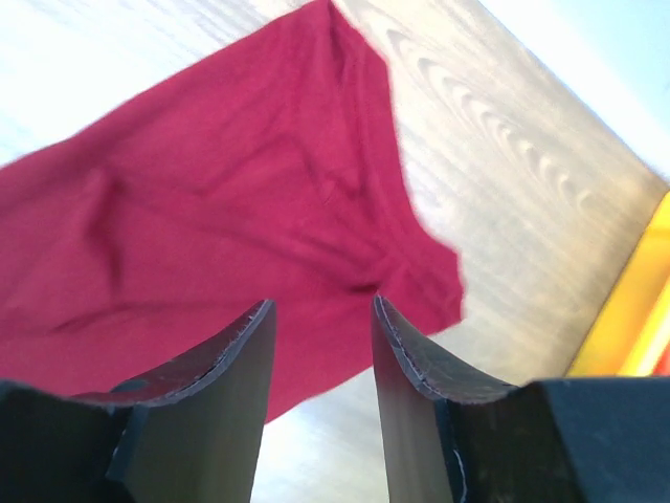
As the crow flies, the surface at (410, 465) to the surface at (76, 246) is 23.5 cm.
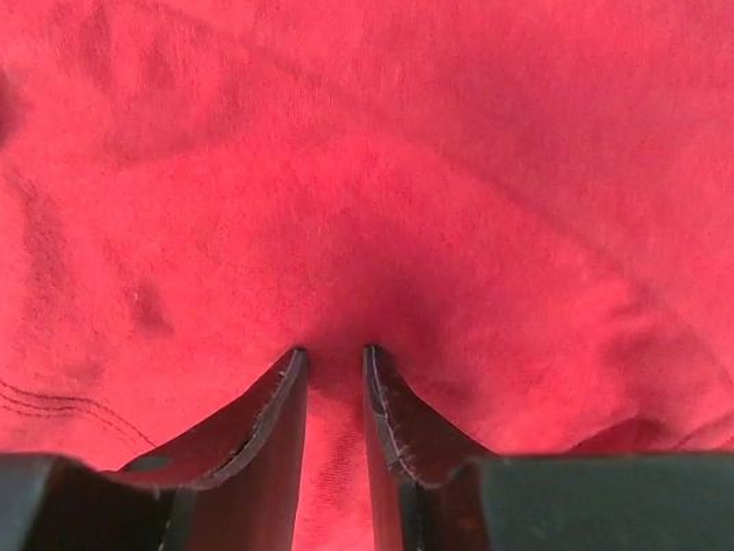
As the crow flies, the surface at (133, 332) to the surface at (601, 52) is 13.0 cm.
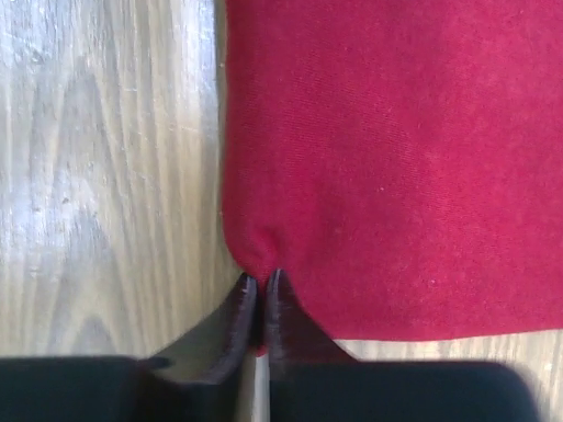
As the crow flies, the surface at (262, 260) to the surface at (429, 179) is 6.2 cm.
